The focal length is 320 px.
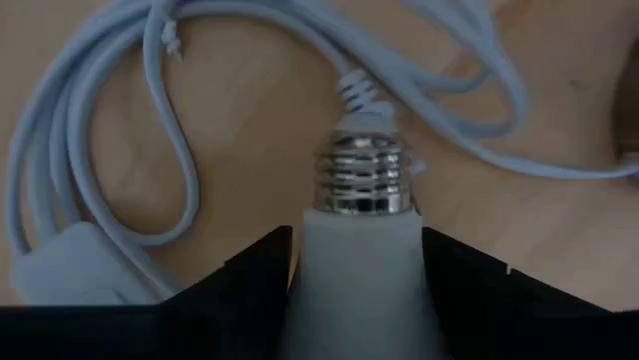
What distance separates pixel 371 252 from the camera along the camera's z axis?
77 mm

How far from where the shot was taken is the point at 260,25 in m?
0.108

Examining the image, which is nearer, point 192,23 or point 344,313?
point 344,313

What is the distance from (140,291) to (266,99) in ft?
0.238

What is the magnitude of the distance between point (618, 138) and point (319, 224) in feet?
0.453

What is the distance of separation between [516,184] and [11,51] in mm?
185

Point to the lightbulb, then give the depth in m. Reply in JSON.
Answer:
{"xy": [361, 249], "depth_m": 0.077}

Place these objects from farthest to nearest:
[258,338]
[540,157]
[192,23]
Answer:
[540,157]
[192,23]
[258,338]

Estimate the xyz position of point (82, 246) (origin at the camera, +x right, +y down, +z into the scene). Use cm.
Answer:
(-7.0, 1.9, 9.4)

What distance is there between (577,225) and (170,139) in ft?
0.560

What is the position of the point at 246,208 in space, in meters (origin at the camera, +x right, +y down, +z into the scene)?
(-0.028, 0.010, 0.121)

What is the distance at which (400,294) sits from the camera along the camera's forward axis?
3.06 inches

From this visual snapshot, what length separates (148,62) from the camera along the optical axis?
0.102 meters

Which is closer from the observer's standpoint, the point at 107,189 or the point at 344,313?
the point at 344,313

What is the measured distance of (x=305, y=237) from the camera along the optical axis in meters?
0.084

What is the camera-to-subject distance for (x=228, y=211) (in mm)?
120

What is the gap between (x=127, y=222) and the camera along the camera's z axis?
116mm

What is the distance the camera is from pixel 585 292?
0.149m
